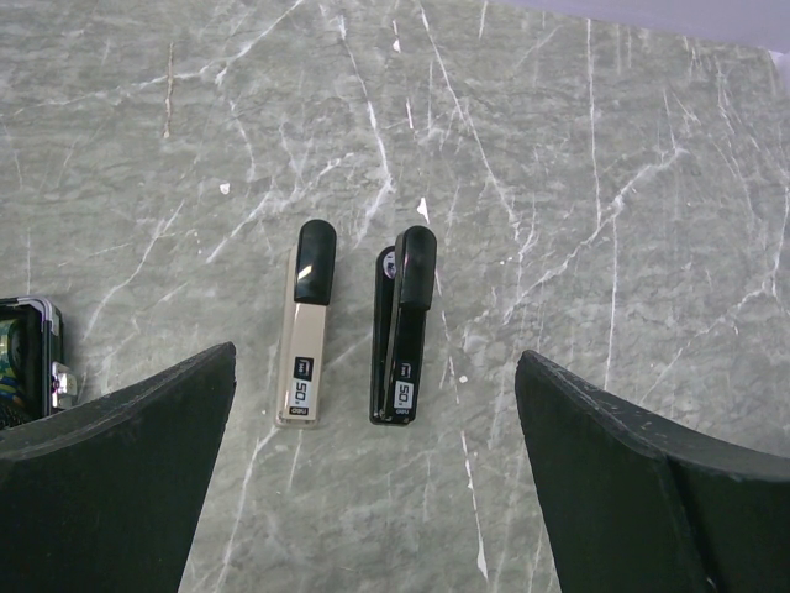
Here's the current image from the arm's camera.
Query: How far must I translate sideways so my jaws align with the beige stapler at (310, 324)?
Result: 54 mm left
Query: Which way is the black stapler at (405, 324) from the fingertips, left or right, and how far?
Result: 13 mm right
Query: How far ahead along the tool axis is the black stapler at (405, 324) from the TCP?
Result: approximately 133 mm
